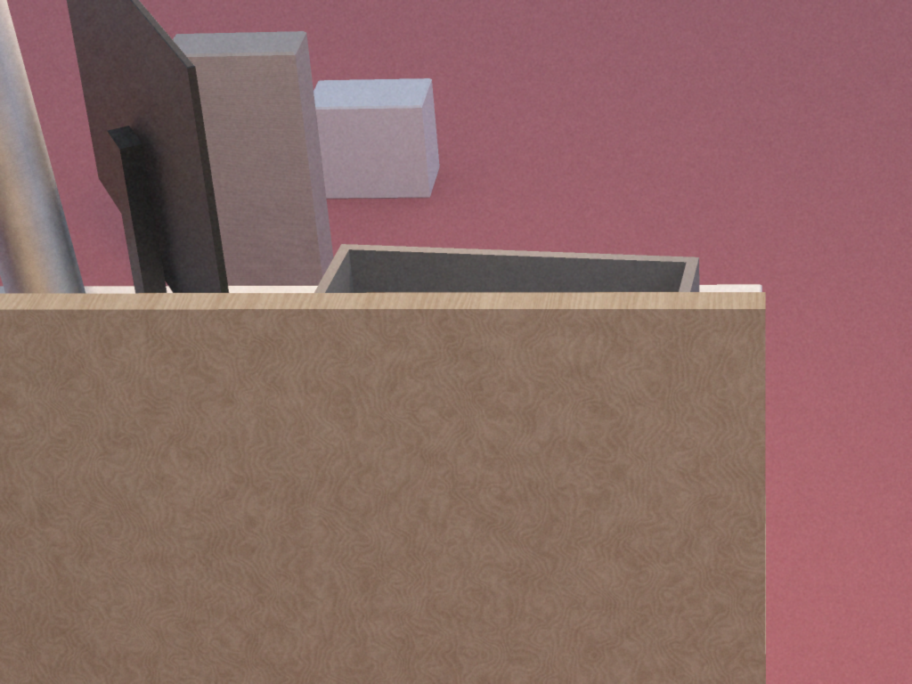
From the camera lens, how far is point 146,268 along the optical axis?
2.28 meters

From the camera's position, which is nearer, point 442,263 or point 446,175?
point 442,263

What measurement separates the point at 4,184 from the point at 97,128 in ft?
1.77

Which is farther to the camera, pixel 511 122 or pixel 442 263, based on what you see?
pixel 511 122

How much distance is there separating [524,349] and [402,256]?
1072 millimetres

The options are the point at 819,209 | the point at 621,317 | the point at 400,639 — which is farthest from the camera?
the point at 819,209

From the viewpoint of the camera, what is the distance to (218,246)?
201.0cm

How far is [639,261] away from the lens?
2.24 meters

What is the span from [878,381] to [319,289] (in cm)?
149.3

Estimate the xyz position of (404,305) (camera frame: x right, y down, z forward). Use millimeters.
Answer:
(-31, -21, 1239)

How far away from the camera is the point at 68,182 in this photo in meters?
4.38

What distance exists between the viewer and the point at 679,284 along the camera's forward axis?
7.362ft

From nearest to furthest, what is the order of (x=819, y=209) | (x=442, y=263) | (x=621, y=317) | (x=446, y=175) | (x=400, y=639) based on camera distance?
1. (x=621, y=317)
2. (x=400, y=639)
3. (x=442, y=263)
4. (x=819, y=209)
5. (x=446, y=175)

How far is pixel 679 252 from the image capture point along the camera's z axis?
3904 mm

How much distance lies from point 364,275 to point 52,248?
1.499ft

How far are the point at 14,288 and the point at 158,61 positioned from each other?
0.26 metres

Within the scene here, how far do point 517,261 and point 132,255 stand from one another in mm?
427

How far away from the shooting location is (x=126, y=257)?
4058mm

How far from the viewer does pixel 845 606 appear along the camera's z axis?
295.2cm

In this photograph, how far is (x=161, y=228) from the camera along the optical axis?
2.24m

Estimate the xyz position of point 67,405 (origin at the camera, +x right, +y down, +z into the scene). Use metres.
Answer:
(-0.244, 0.040, 1.304)

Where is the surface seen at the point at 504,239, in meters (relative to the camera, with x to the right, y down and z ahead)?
(0.093, -0.198, 4.005)

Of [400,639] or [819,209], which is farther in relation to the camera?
[819,209]
